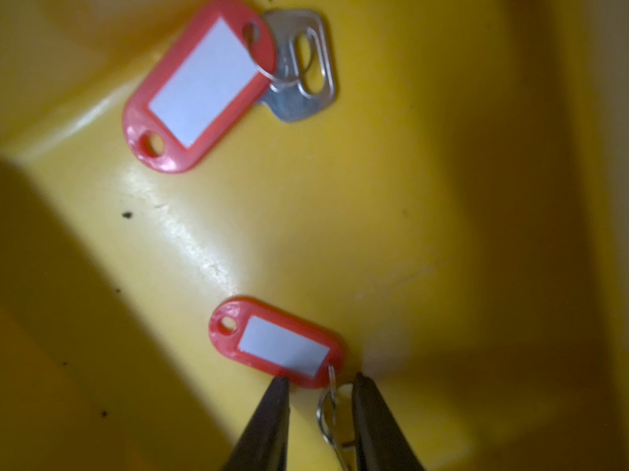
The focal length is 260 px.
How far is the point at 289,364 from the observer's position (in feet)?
0.32

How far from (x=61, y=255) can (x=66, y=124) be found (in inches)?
1.50

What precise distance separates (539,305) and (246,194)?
0.11 metres

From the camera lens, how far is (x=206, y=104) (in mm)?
73

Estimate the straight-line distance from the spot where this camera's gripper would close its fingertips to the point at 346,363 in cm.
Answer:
1.2

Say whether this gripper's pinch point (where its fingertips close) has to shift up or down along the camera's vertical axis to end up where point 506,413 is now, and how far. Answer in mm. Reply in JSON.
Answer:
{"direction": "down", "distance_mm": 20}

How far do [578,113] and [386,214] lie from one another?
0.07 m

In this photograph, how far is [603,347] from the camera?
0.346 feet

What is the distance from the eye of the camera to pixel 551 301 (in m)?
0.10

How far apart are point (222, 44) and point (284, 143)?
2.7 cm

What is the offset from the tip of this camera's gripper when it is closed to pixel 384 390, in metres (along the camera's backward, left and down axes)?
(-0.007, -0.025, 0.005)

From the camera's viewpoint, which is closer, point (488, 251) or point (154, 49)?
point (154, 49)

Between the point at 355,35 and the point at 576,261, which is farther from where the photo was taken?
the point at 576,261

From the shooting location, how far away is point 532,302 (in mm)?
98

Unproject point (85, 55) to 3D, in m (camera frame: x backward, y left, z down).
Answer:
(-0.063, 0.053, -0.039)

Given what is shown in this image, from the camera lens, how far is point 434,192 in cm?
8.6

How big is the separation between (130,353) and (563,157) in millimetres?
161

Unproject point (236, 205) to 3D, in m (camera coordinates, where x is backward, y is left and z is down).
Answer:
(-0.083, 0.025, -0.009)

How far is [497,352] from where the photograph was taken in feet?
0.34

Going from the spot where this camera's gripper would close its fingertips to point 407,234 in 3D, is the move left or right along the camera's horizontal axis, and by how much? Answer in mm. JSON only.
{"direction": "right", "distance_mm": 29}

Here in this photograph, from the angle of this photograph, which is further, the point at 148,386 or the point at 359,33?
the point at 148,386

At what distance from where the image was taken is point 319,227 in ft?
0.28

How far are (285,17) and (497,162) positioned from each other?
0.07m

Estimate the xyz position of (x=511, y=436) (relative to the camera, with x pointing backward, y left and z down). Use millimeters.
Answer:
(-113, -86, 82)

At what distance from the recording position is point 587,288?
0.10 metres
